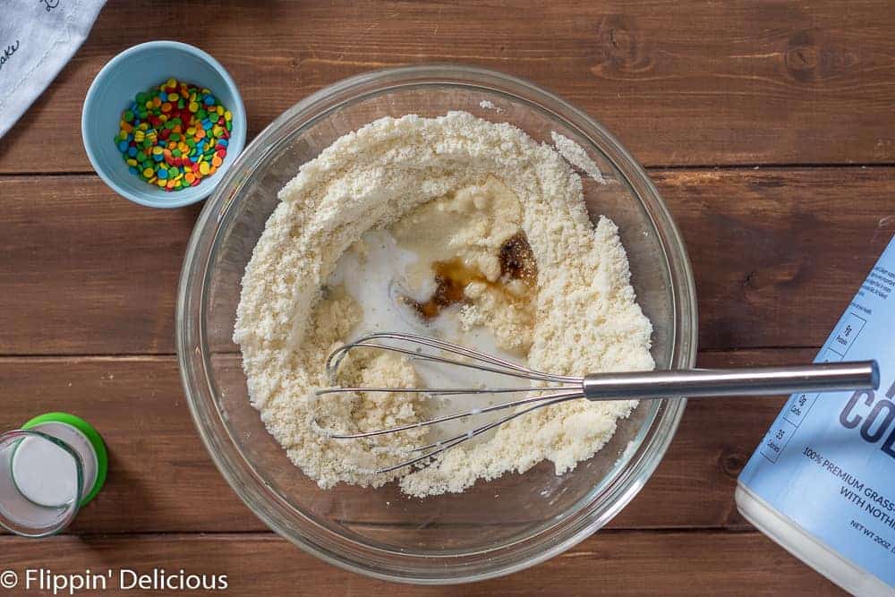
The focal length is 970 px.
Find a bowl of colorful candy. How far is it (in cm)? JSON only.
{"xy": [163, 123], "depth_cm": 51.8}
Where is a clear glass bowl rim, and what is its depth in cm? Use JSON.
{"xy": [297, 518], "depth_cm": 50.4}
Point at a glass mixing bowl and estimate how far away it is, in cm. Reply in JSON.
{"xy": [385, 512], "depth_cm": 51.4}
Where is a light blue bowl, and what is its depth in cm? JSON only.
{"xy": [122, 95], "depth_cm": 51.1}
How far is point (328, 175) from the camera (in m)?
0.501
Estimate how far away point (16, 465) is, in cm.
51.3
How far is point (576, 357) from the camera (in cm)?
50.5
